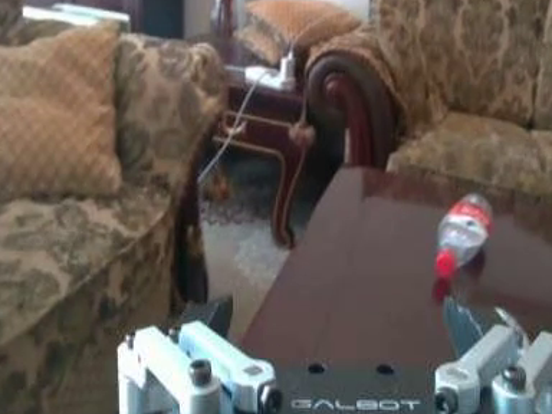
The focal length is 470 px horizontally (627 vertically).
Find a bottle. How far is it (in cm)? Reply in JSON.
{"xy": [465, 226], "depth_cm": 84.3}
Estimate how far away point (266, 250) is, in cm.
176.6
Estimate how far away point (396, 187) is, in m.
1.110
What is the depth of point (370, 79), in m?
1.589
